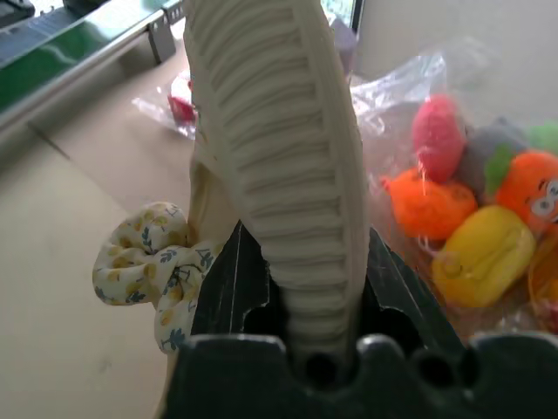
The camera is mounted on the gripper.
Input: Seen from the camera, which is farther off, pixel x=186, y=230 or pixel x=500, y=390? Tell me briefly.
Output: Pixel x=186, y=230, it's more distant.
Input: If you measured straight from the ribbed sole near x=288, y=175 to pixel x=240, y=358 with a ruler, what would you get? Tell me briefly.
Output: About 1.2 inches, straight-line.
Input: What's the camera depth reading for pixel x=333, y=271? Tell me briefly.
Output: About 2.4 inches from the camera.
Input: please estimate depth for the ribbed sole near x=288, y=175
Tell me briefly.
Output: Looks like 2.3 inches.
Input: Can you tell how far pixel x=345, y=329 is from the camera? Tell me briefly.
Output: I'd estimate 2.5 inches.
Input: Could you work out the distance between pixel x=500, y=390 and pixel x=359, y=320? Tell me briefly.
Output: About 0.9 inches apart.
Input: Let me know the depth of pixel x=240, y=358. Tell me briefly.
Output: About 2.0 inches from the camera.
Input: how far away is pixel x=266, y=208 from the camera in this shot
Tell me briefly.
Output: About 2.4 inches.
